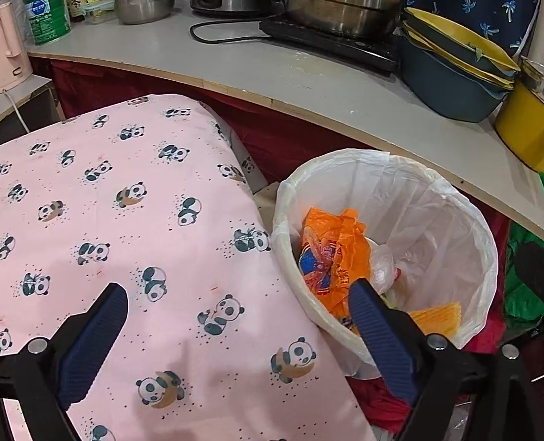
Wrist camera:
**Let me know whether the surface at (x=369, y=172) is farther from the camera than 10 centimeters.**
Yes.

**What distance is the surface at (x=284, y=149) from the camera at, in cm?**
55.4

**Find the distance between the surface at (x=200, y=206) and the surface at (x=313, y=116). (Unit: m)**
0.194

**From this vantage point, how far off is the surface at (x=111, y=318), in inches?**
3.6

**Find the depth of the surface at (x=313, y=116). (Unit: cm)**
36.6

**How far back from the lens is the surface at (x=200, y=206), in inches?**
11.1

